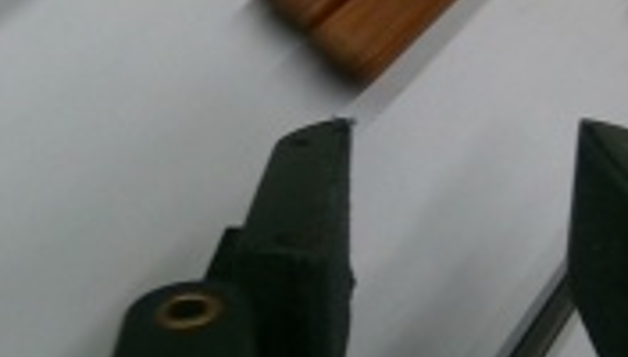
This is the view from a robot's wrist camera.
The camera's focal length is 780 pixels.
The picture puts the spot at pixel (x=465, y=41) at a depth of 169 mm.
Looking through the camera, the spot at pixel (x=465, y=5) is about 174 mm away.
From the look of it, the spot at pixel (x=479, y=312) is 143 mm from the camera.
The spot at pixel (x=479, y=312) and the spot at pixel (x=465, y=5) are 72 mm apart.
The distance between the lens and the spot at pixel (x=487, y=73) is 166 mm.
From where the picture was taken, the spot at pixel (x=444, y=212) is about 152 mm away.
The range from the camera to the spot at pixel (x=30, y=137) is 159 mm.
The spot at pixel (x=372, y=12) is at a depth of 158 mm.
